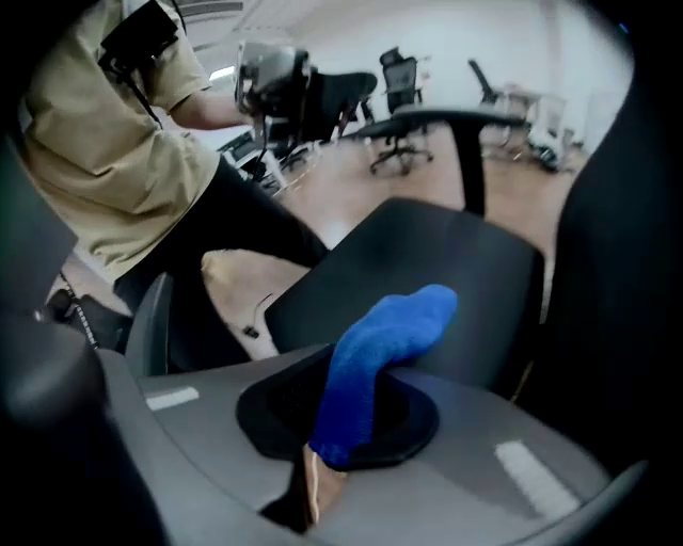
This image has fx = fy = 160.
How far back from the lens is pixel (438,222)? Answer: 0.310 metres
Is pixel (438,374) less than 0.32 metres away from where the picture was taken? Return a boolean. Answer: true
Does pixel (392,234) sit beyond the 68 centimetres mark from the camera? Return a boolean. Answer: false
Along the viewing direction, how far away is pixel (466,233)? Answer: 0.270 metres
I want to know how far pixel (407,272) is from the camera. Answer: 0.276 metres
